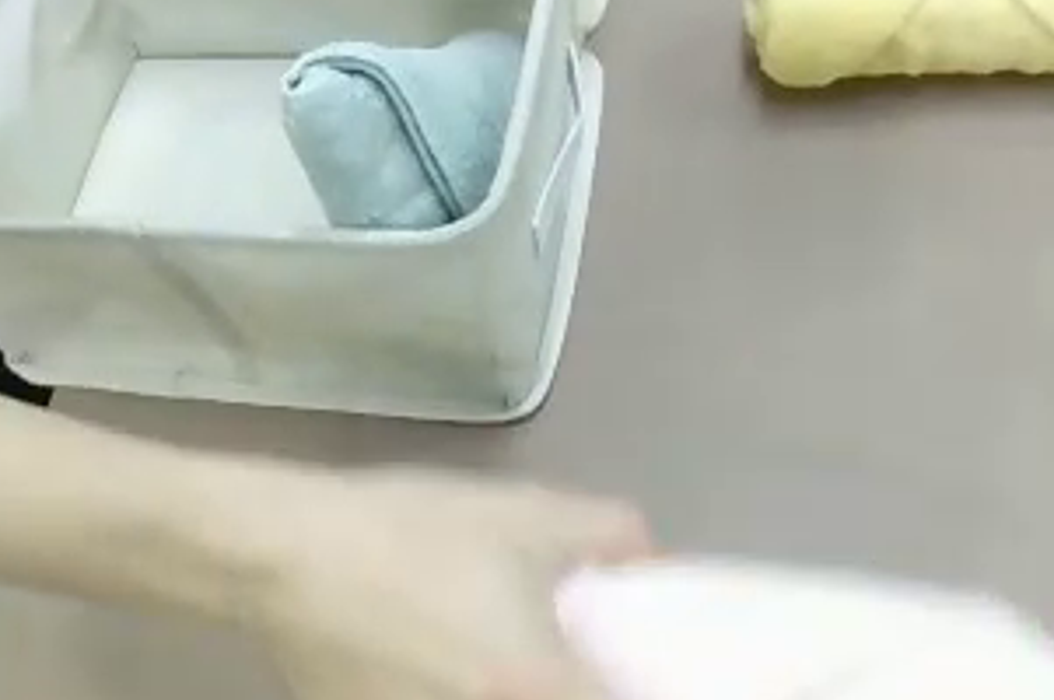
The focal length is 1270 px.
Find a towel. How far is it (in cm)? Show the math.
Pixel: (393, 124)
Edges: (402, 50), (402, 229)
Size in the image = 229 - 50 = 179 px
Physical size ≈ 6.6 cm
Distance = focal length × physical size / size in the image = 1270 × 6.6 / 179 = 46.8 cm
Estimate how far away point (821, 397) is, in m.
0.538
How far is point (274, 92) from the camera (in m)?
0.656
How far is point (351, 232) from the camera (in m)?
0.444
